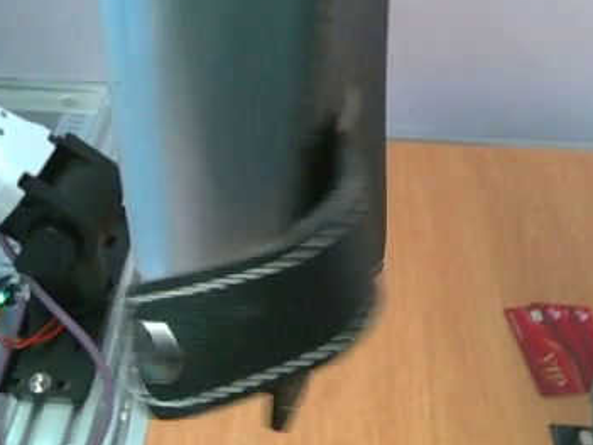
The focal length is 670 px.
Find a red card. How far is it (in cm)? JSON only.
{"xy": [548, 361], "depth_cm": 54.1}
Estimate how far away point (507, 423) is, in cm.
49.8
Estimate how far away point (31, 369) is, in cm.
50.9
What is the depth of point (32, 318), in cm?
53.6
